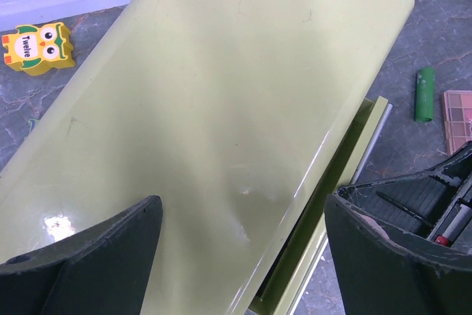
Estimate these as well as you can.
Q: Nudging the owl block located at x=38, y=47 sideways with fingers on its left side in the camera's view: away from the gripper or toward the gripper?
A: toward the gripper
Q: To get closer to the owl block located at x=38, y=47, which way should the gripper slide sideways in the camera's view, left or right?
A: left
